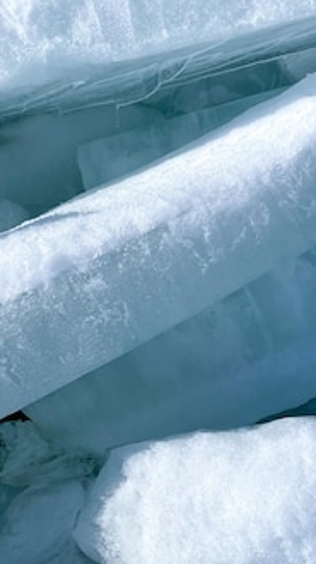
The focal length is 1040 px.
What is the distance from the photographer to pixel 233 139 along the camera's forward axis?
1184mm

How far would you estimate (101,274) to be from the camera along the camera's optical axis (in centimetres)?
103

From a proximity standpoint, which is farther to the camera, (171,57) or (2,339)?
(171,57)

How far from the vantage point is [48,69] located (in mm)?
1141

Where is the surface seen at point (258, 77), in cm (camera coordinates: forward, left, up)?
(145, -14, 27)

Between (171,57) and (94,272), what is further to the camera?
(171,57)

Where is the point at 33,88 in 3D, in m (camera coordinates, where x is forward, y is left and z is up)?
(1.21, 0.14, 0.22)

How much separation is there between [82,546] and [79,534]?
12 millimetres

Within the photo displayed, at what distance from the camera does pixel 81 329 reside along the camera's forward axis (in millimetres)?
1021

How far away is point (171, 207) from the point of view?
1.07m

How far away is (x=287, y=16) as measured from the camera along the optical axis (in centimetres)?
117

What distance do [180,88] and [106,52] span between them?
31 centimetres

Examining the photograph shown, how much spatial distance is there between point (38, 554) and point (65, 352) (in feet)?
0.67

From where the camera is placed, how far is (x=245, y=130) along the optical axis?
46.9 inches

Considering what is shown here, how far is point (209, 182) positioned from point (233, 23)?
0.63ft

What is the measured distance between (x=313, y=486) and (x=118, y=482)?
186mm

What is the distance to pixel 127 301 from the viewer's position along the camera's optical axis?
3.39 ft

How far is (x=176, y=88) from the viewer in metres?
1.43

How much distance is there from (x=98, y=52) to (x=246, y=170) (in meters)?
0.20

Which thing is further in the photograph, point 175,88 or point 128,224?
point 175,88

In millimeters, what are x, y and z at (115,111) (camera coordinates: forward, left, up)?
(1436, 58, 228)
